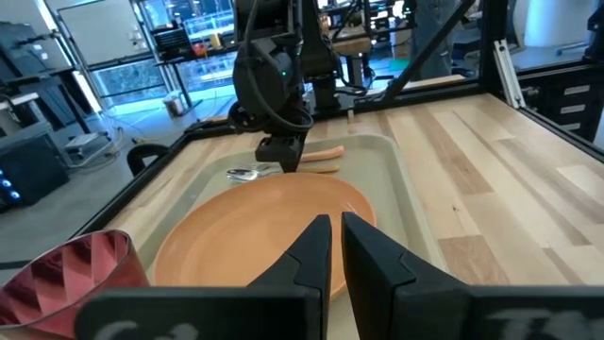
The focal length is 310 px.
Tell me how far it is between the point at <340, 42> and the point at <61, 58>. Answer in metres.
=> Roughly 4.21 m.
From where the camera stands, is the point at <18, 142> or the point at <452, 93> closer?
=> The point at <452, 93>.
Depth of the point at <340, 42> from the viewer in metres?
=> Roughly 1.92 m.
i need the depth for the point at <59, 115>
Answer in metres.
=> Roughly 3.93 m.
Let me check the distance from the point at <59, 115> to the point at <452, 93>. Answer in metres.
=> Roughly 4.82 m.
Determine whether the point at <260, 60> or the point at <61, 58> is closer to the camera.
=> The point at <260, 60>.
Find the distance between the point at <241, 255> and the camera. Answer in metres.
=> Roughly 0.36 m.
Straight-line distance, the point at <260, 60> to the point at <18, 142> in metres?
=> Roughly 3.83 m.
